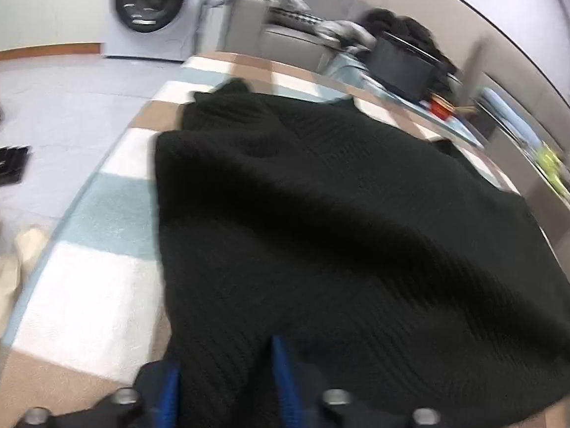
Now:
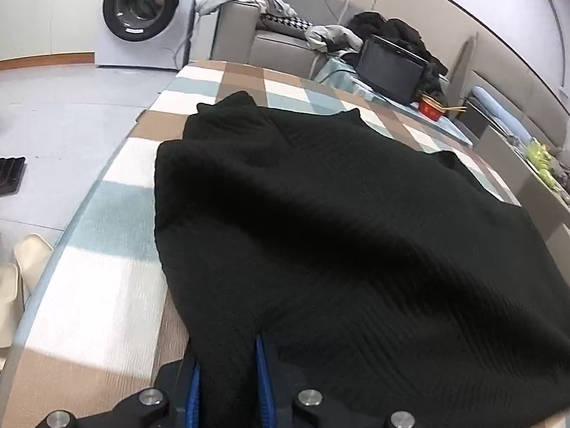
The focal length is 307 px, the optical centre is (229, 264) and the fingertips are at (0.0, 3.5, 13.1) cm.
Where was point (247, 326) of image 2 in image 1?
[250, 324]
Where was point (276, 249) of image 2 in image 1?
[281, 248]
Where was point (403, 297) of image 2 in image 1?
[410, 291]
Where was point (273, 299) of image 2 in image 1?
[276, 296]
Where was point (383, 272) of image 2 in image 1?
[386, 265]
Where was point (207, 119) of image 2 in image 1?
[205, 108]
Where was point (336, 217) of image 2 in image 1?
[338, 208]
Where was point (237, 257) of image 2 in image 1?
[240, 256]
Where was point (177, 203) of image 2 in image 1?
[174, 196]
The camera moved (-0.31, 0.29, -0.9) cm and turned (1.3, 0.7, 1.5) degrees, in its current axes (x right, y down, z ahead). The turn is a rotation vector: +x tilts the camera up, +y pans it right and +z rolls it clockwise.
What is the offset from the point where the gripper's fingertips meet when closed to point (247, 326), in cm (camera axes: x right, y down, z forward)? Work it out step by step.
Same point in image 1: (250, 324)
Lens distortion: small
Corrected for the turn = (250, 324) rotated by (-1.3, -0.7, -1.5) degrees = (248, 331)
Disparity in y = 331 − 326 = 5 px, too small to triangulate
Estimated depth ≈ 13.8 cm
Right of the camera = (x − centre x) × depth / focal length = (247 − 229) × 13.8 / 307 = 0.8 cm
Down from the camera = (y − centre y) × depth / focal length = (326 − 264) × 13.8 / 307 = 2.8 cm
From the fingertips = (right, down, depth) − fingertips = (0.8, 2.8, 13.8) − (0.0, 3.5, 13.1) = (0.8, -0.7, 0.7) cm
Would closing now pinch that exact spot? maybe
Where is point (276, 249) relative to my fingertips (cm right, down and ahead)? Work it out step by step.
Same point in image 1: (281, 248)
Lens distortion: small
Corrected for the turn = (281, 248) rotated by (-1.3, -0.7, -1.5) degrees = (277, 254)
Disparity in y = 254 − 249 = 5 px, too small to triangulate
Estimated depth ≈ 17.4 cm
Right of the camera = (x − centre x) × depth / focal length = (276 − 229) × 17.4 / 307 = 2.7 cm
Down from the camera = (y − centre y) × depth / focal length = (249 − 264) × 17.4 / 307 = -0.9 cm
From the fingertips = (right, down, depth) − fingertips = (2.7, -0.9, 17.4) − (0.0, 3.5, 13.1) = (2.7, -4.4, 4.3) cm
Would closing now pinch that exact spot? no
